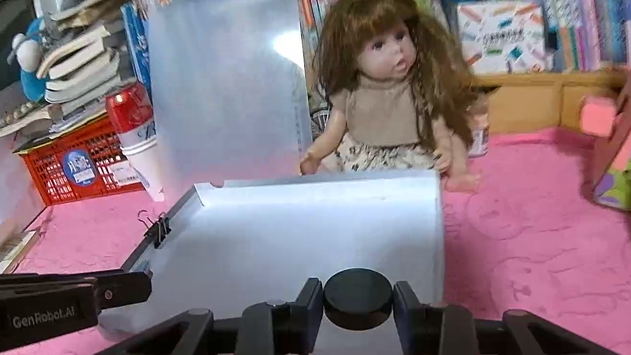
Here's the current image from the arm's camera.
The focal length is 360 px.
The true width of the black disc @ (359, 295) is 2.4 cm.
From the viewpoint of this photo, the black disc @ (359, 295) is 12.6 cm away.
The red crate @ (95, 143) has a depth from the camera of 49.8 cm.
